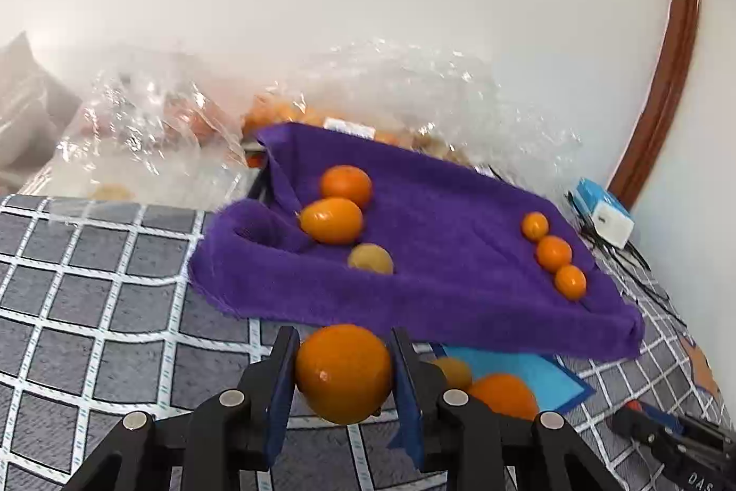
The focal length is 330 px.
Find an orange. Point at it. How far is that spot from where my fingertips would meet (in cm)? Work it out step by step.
Where the fingertips would meet: at (341, 337), depth ≈ 13.1 cm
Orange: at (342, 372), depth ≈ 9.2 cm
Ahead = object depth - fingertip depth = 9.2 - 13.1 = -3.9 cm
Right of the fingertips ≈ 0.0 cm
Down from the fingertips ≈ 0.1 cm
Total distance = √(ahead² + right² + down²) = √((-3.9)² + 0.0² + 0.1²) = 3.9 cm
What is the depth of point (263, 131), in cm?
27.8
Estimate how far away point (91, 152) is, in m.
0.196
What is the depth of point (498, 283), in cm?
23.9
